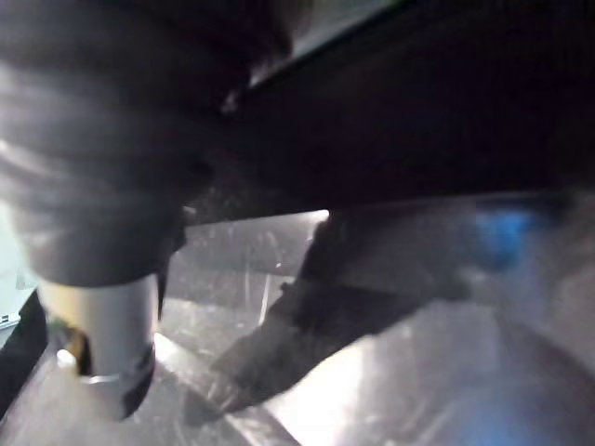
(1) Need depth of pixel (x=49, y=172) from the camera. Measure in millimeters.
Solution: Roughly 64 mm from the viewpoint.
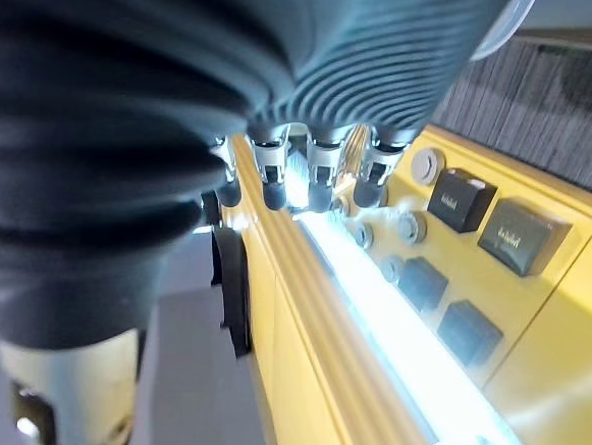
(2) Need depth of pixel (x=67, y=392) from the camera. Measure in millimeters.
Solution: Roughly 59 mm from the viewpoint.
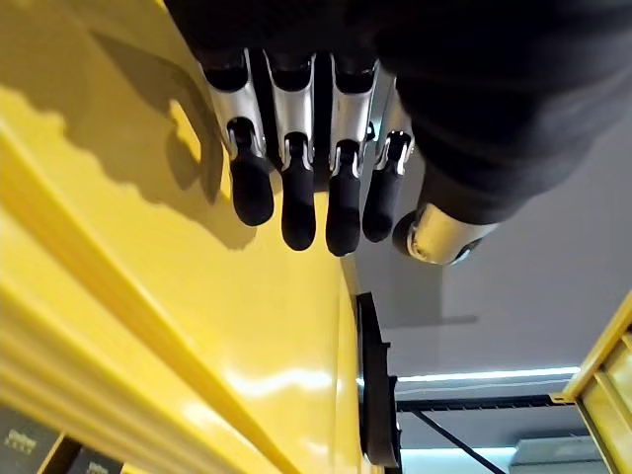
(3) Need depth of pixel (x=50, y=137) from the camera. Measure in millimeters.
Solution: Roughly 60 mm from the viewpoint.
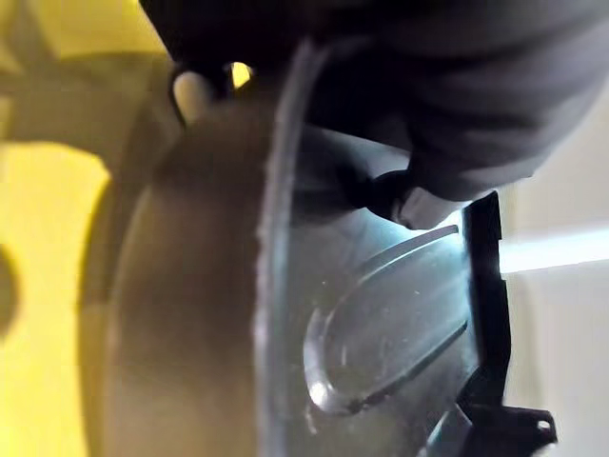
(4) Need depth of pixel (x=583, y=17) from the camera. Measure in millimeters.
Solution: Roughly 33 mm from the viewpoint.
